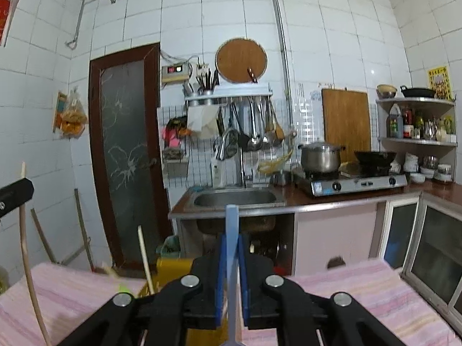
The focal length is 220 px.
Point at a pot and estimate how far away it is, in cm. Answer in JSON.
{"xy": [321, 157], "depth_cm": 116.2}
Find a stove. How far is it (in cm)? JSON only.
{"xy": [352, 184], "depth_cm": 108.8}
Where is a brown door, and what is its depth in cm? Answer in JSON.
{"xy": [124, 153], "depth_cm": 158.5}
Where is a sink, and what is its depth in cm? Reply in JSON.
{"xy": [235, 198], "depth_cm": 124.8}
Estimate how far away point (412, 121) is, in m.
1.303
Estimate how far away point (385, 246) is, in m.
1.094
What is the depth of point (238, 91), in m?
1.425
